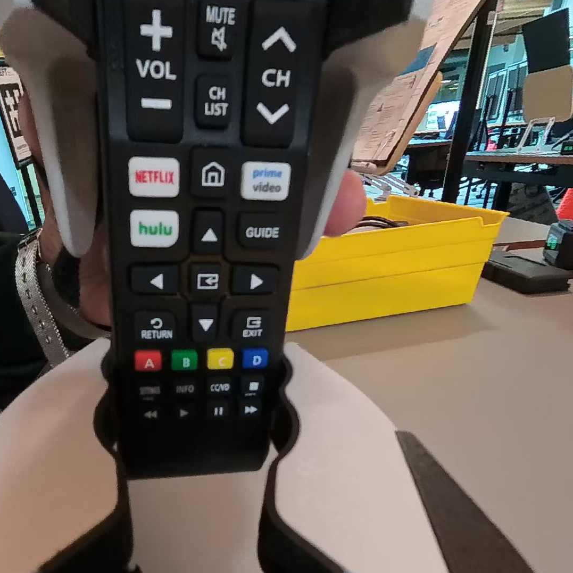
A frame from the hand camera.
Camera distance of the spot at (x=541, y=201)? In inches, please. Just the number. 140.9
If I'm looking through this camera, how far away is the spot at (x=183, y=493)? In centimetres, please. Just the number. 24.2
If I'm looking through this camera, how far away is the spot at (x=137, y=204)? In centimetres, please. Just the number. 9.2
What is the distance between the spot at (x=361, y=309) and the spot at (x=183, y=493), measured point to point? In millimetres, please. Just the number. 317
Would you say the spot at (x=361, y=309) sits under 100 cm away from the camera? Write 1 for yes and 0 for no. 1
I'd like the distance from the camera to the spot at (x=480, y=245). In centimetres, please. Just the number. 53.2
